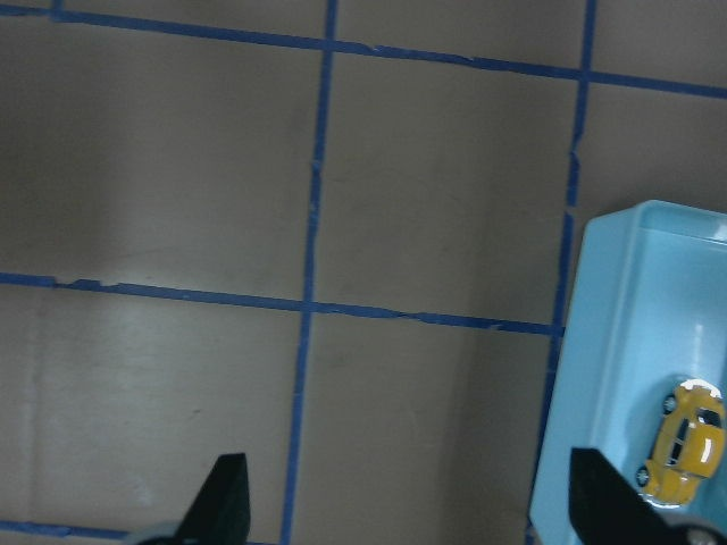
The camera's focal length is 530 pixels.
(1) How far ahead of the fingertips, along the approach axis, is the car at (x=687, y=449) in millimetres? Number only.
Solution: 299
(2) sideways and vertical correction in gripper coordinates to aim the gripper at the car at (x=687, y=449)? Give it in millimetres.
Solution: 275 to the right, 134 down
